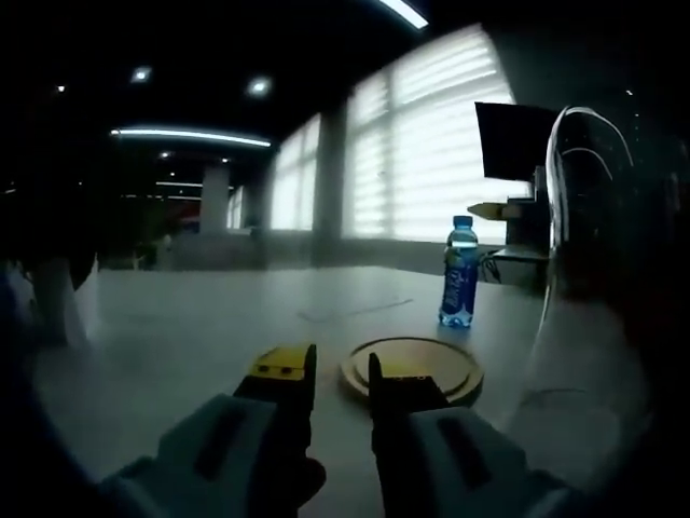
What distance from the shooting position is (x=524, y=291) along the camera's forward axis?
0.645 meters

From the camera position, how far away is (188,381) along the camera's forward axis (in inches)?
6.75

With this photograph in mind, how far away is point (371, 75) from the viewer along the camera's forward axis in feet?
6.823

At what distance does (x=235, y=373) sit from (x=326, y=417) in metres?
0.122

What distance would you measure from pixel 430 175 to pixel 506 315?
1.414m

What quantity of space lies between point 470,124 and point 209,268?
182.9cm

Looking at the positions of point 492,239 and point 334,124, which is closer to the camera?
point 492,239

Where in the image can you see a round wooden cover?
(411,368)

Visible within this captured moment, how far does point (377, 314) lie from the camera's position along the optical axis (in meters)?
0.479

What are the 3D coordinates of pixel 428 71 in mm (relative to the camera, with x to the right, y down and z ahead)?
(696, -1605, 1507)

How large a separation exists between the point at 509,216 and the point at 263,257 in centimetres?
99.8

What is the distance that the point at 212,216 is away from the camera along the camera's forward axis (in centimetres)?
428.8

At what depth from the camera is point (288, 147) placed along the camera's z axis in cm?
367.5

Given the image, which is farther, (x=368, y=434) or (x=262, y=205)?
(x=262, y=205)

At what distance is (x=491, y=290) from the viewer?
706mm

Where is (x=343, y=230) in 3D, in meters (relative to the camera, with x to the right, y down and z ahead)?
(-0.083, -0.210, 2.427)

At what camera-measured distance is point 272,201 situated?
4.081 m

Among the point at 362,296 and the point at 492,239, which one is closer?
the point at 362,296
